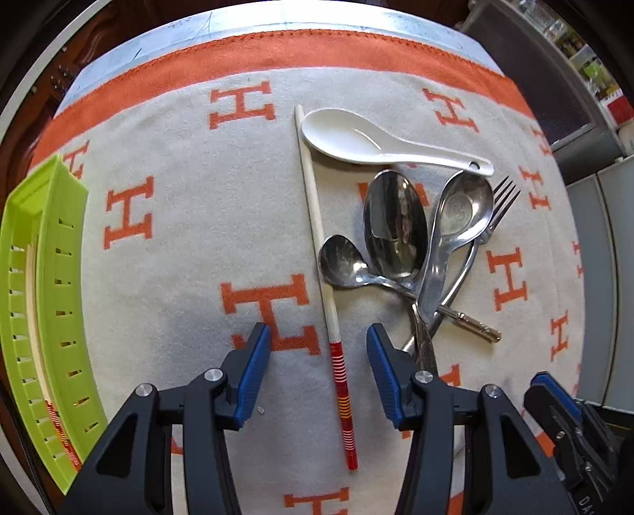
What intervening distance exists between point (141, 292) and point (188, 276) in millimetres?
36

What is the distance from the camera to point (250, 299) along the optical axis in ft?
0.413

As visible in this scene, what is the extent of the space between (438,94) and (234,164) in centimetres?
18.6

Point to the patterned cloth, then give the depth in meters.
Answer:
[178, 246], 0.125 meters

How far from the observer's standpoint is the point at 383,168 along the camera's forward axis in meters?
0.141

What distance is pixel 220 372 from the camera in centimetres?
7.7

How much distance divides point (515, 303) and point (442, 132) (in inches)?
5.73

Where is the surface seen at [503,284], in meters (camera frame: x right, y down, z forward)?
(0.140, 0.012, 0.141)

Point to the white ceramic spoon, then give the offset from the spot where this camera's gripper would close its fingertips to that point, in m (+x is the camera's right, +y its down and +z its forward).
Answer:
[380,138], offset (0.041, -0.117, 0.005)

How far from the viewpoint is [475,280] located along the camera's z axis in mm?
139

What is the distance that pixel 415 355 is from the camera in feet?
0.426

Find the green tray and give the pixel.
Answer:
(43, 300)

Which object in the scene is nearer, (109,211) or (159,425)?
(159,425)

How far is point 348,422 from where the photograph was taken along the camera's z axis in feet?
0.397

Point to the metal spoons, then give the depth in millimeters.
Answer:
[396,229], 119 millimeters

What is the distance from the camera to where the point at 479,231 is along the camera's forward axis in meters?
0.135

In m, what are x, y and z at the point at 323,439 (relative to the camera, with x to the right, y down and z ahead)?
(0.005, 0.103, 0.120)

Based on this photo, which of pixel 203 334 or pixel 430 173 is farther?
pixel 430 173

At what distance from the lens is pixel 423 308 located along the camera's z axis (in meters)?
0.130

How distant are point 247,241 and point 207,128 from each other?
88mm

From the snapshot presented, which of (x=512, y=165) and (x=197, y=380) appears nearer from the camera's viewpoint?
(x=197, y=380)
